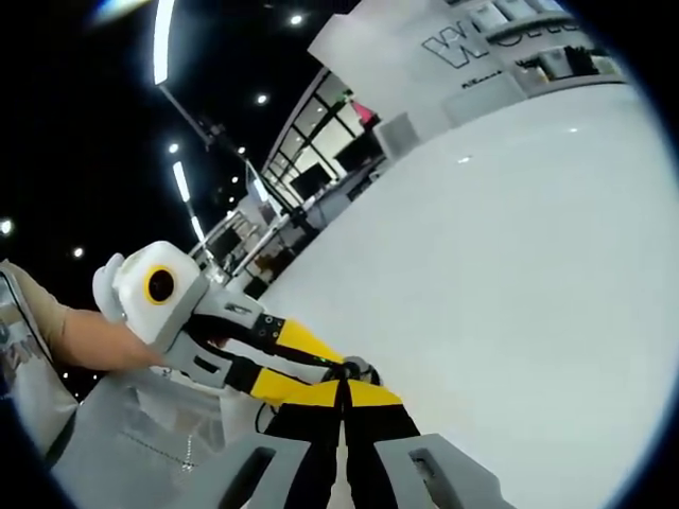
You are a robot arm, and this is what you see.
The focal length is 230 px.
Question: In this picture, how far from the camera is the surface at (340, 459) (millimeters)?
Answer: 101 mm

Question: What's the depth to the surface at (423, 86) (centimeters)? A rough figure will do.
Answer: 142 cm

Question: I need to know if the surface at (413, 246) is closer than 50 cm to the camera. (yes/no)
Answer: yes

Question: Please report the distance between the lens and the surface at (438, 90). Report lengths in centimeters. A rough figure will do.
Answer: 138 cm

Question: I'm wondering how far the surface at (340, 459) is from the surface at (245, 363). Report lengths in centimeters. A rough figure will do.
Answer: 9 cm

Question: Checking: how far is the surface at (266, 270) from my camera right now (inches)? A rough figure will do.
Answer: 143 in

